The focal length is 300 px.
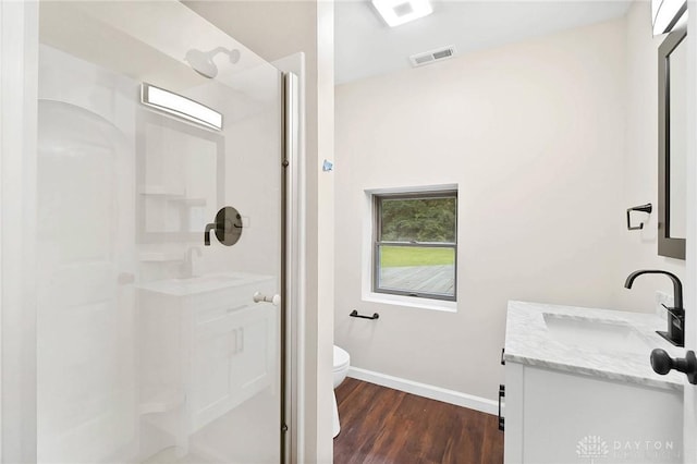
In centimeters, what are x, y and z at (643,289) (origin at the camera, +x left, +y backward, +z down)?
(-149, -153, 29)

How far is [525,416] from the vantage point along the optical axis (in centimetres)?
101

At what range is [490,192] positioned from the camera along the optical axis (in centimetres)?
205

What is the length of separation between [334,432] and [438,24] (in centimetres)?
251

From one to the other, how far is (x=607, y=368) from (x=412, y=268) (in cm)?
164

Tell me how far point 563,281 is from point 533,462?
1203 mm

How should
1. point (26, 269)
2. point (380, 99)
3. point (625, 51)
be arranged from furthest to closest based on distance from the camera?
point (380, 99), point (625, 51), point (26, 269)

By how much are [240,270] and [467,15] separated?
6.17 feet

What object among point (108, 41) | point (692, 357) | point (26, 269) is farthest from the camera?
point (108, 41)

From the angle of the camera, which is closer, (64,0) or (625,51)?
(64,0)

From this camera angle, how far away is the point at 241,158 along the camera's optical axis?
113 centimetres

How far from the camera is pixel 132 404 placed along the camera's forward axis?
1.11 meters

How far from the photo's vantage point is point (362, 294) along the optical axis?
2490 millimetres

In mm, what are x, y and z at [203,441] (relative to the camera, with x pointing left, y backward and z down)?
(530, -1102, 765)

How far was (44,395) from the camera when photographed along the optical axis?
3.21ft

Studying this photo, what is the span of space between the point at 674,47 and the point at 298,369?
6.48 feet

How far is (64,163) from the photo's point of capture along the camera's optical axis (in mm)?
946

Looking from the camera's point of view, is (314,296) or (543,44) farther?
(543,44)

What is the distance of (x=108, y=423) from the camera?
3.72ft

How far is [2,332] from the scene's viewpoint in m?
0.46

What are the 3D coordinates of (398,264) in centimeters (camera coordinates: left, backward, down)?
(-43, -259, 28)

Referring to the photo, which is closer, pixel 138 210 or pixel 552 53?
pixel 138 210

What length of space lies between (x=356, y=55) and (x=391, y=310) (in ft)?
6.29
